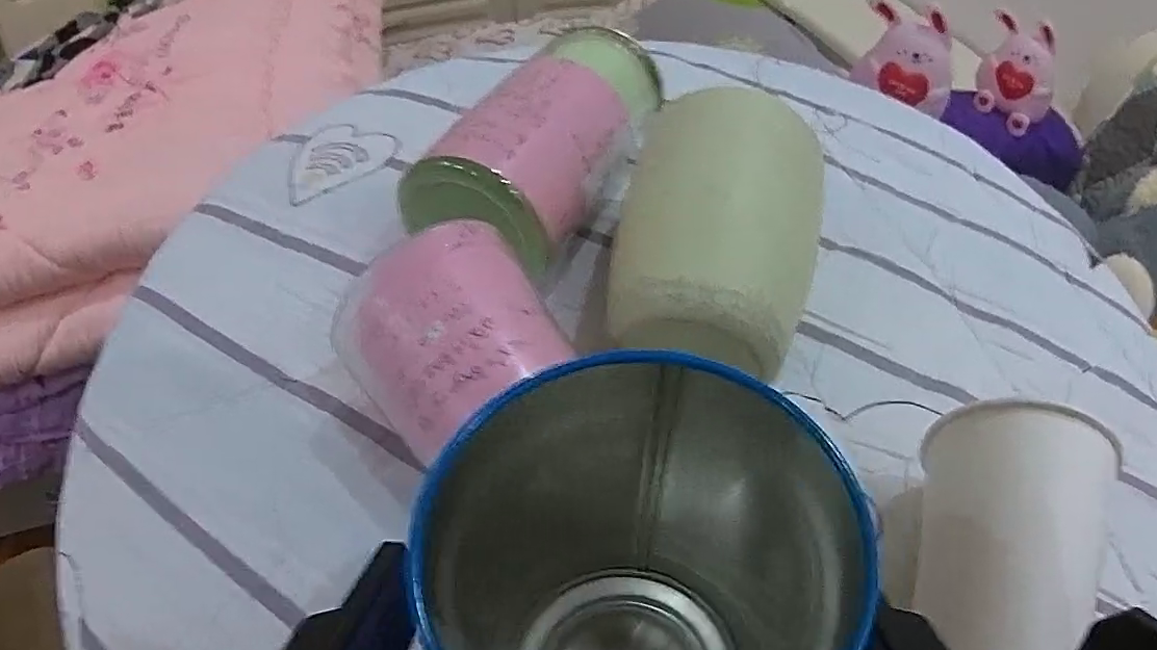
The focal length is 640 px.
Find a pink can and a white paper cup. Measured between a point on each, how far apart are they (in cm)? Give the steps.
Pink can: pixel (442, 325), depth: about 17.5 cm
White paper cup: pixel (1014, 513), depth: about 14.5 cm
Difference across the image: about 16.3 cm
Depth difference = 17.5 - 14.5 = 3.0 cm
Total distance = sqrt(difference across the image^2 + depth difference^2) = sqrt(16.3^2 + 3.0^2) = 16.6 cm
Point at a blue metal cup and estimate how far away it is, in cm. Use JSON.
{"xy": [644, 560], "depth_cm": 13.7}
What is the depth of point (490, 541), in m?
0.108
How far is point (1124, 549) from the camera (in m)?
0.195
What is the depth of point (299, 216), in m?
0.277
